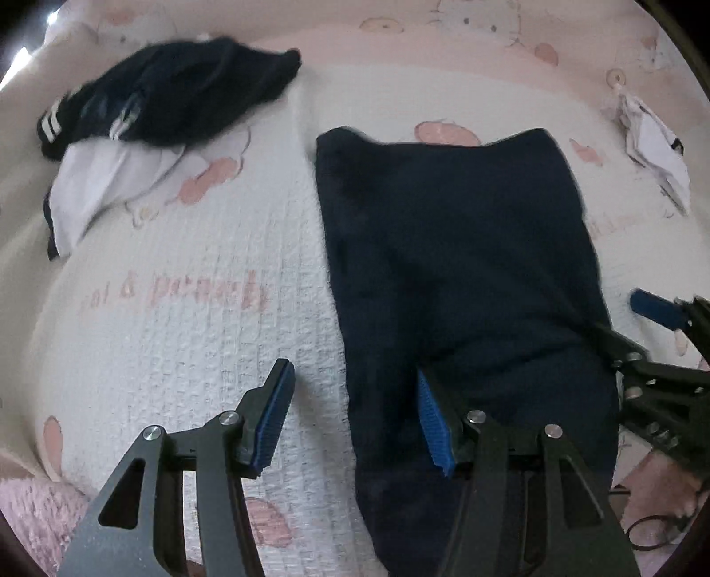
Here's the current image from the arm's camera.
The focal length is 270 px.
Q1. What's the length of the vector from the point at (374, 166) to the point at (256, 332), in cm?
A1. Best guess: 11.8 cm.

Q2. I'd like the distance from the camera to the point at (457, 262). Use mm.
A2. I'd estimate 129 mm.

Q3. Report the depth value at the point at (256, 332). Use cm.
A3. It's about 13.4 cm away.

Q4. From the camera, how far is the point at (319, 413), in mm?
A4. It's about 117 mm away.

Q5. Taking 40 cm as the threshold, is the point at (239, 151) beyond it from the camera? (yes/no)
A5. no

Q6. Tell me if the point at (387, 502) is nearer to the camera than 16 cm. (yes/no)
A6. yes

